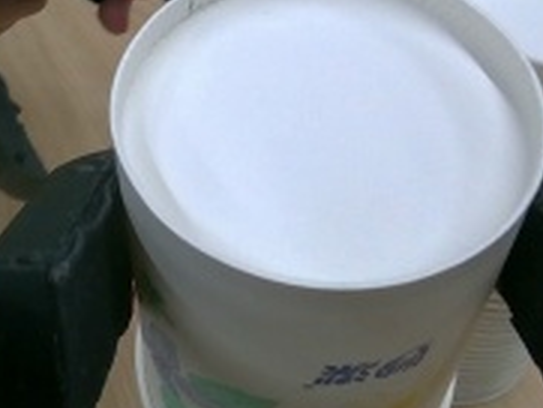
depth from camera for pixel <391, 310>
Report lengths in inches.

Approx. 2.8 inches

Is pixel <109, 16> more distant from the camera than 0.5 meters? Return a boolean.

False

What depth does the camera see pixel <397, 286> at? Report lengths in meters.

Approx. 0.067 meters

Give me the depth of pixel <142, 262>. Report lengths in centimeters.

Approx. 8.4 centimeters

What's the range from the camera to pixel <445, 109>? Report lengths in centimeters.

Approx. 8.3 centimeters

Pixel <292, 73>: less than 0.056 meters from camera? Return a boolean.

False

